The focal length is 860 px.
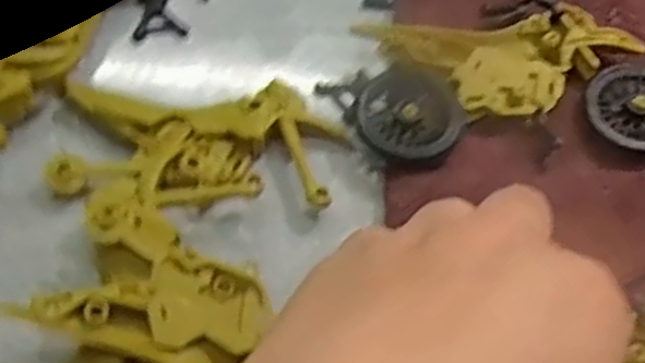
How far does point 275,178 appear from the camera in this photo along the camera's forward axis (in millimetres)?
296

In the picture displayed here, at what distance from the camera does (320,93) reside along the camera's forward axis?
316mm

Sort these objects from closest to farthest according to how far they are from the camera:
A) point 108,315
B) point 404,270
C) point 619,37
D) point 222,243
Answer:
point 404,270, point 108,315, point 222,243, point 619,37

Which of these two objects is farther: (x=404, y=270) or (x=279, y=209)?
(x=279, y=209)

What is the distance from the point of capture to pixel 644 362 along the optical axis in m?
0.257

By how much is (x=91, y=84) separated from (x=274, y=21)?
7.4 centimetres

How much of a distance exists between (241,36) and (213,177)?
6.8 cm

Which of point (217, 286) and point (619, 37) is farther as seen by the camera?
point (619, 37)

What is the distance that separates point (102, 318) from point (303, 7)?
15.3 centimetres

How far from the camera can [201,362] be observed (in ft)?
0.809

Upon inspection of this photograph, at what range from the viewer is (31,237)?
279 mm

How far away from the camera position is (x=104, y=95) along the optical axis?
30.2 centimetres

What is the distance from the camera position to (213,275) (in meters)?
0.256

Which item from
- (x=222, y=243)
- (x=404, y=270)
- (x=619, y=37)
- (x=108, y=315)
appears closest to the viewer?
(x=404, y=270)

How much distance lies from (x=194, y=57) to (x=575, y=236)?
152 mm

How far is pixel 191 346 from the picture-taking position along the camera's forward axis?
24.8 centimetres

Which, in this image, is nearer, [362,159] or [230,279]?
[230,279]

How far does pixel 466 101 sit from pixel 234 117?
3.26 inches

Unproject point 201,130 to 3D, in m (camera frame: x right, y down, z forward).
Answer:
(-0.041, -0.018, 0.295)

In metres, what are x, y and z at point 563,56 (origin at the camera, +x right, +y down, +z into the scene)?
(0.091, -0.047, 0.320)

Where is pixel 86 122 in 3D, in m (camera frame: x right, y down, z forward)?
(-0.082, -0.021, 0.301)

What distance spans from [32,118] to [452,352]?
19.3cm

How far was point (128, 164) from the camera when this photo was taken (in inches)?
11.27
